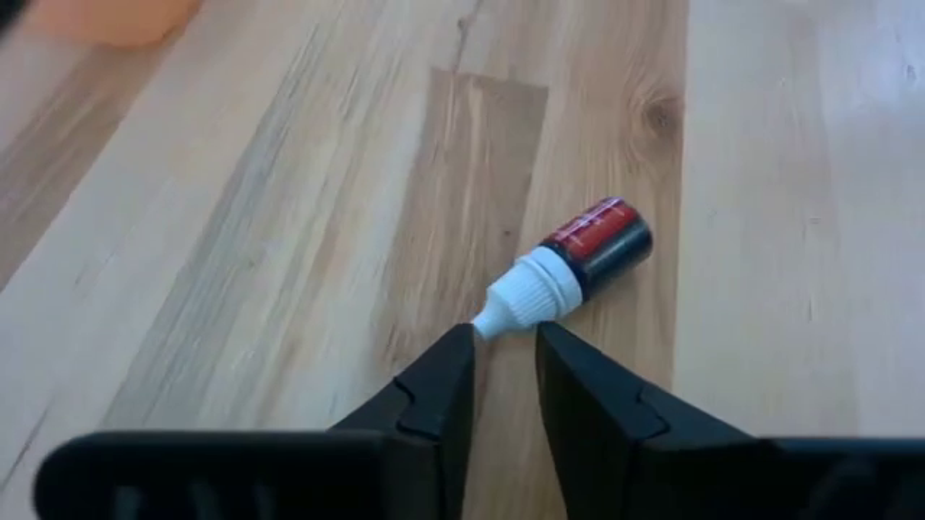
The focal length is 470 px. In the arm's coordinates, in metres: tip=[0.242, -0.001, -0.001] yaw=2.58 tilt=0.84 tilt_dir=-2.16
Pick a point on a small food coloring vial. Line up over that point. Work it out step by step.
Small food coloring vial: at (580, 253)
Spot straight below the gripper: (505, 355)
Offset right in the picture ≈ 0.015 m
Offset up in the picture ≈ 0.019 m
Picture right, in the arm's axes = (cos(yaw), sin(yaw)) = (cos(2.58), sin(2.58)) = (-0.846, 0.533)
Picture up, in the arm's axes = (-sin(yaw), cos(yaw)) = (-0.533, -0.846)
Move = offset right × picture right + offset up × picture up = 0.015 × (-0.846, 0.533) + 0.019 × (-0.533, -0.846) = (-0.023, -0.008) m
Goal = tip + move = (0.242, -0.001) + (-0.023, -0.008) = (0.219, -0.009) m
Length of the move = √((-0.023)² + (-0.008)²) = 0.024 m
Already lined up (within 0.02 m)? 0.024 ≥ 0.02, so no
